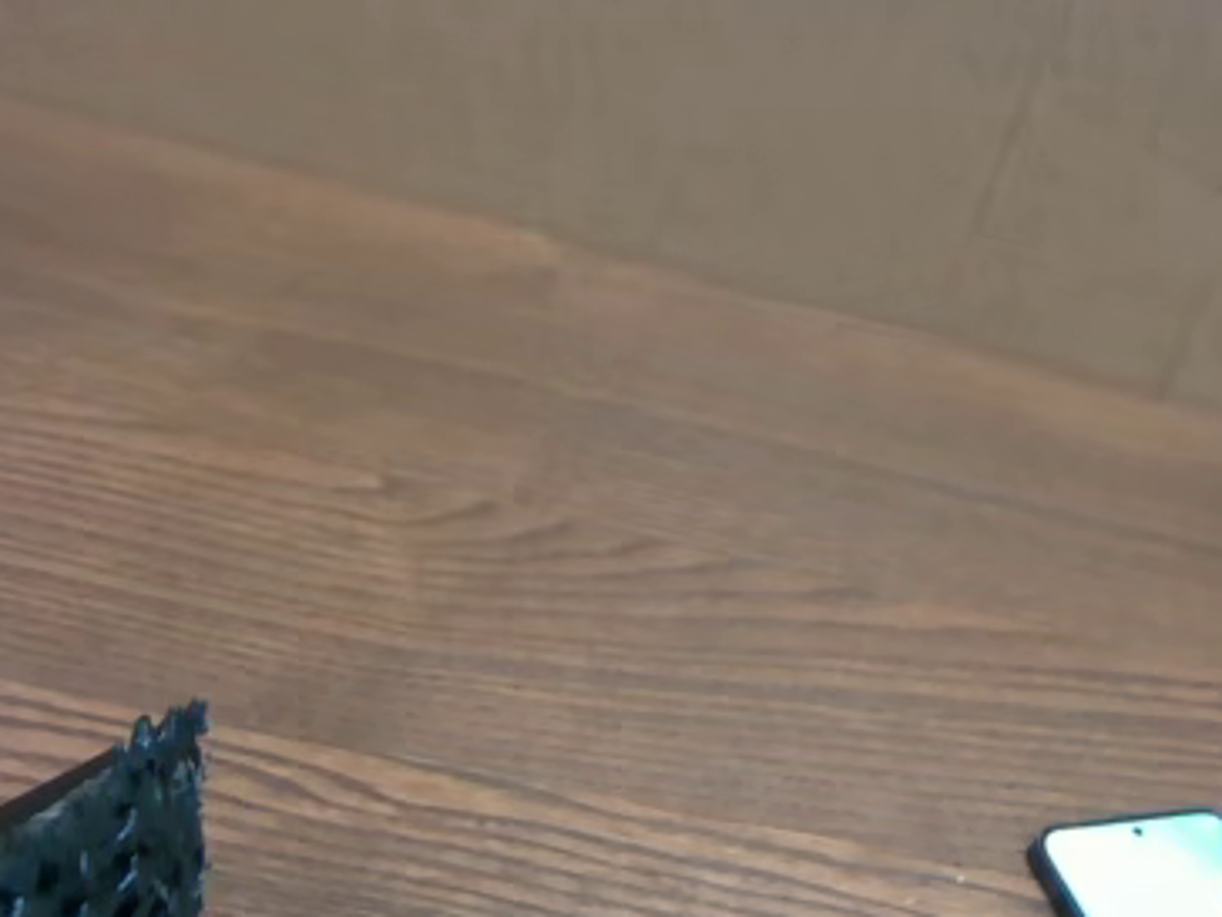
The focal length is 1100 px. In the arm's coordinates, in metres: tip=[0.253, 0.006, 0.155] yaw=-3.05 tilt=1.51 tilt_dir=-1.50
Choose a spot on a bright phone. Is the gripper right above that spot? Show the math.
Bright phone: at (1136, 875)
Going straight down, the gripper lands: below the picture
Gap right in the picture ≈ 0.171 m
Gap up in the picture ≈ 0.143 m
Picture right, in the arm's axes = (cos(yaw), sin(yaw)) = (cos(-3.05), sin(-3.05)) = (-0.996, -0.091)
Picture up, in the arm's axes = (-sin(yaw), cos(yaw)) = (0.091, -0.996)
Move = gap right × picture right + gap up × picture up = 0.171 × (-0.996, -0.091) + 0.143 × (0.091, -0.996) = (-0.157, -0.158) m
Goal = tip + move = (0.253, 0.006) + (-0.157, -0.158) = (0.096, -0.152) m
Distance to move = √((-0.157)² + (-0.158)²) = 0.223 m
Lined up (within 0.02 m)? 0.223 ≥ 0.02, so no
